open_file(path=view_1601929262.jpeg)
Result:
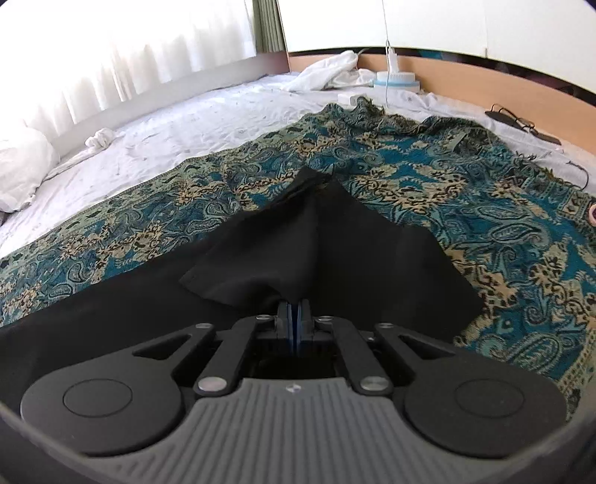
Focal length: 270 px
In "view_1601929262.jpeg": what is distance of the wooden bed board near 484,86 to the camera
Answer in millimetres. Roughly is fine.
~526 mm

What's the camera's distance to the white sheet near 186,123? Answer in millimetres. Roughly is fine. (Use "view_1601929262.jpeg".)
~809 mm

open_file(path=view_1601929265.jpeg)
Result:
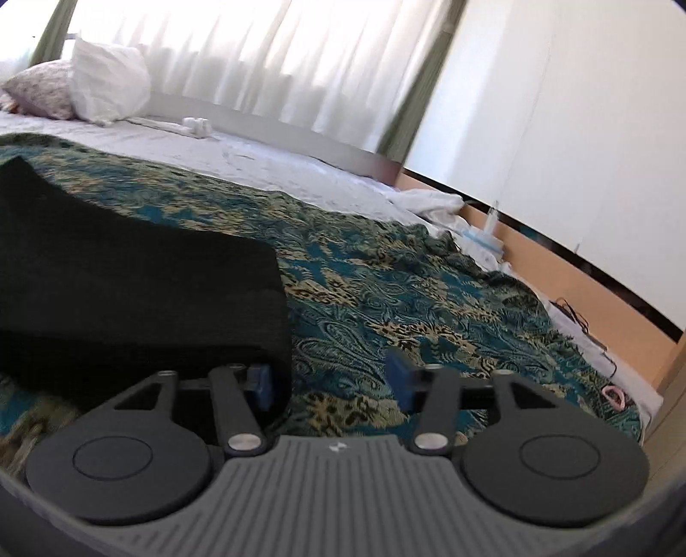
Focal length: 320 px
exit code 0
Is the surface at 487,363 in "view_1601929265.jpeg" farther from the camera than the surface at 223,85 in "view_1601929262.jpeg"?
nope

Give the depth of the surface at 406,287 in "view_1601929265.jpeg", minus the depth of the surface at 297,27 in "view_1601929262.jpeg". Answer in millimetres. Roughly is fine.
-710 mm

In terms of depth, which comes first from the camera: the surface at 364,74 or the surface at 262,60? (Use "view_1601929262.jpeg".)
the surface at 364,74

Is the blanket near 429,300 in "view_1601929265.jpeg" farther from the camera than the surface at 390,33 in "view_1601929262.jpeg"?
nope

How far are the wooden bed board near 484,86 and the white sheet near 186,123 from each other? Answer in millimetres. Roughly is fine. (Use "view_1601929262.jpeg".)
~901 mm

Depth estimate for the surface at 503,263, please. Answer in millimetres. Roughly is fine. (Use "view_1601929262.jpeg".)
~187 mm

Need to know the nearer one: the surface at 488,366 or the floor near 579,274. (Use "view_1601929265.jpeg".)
the surface at 488,366

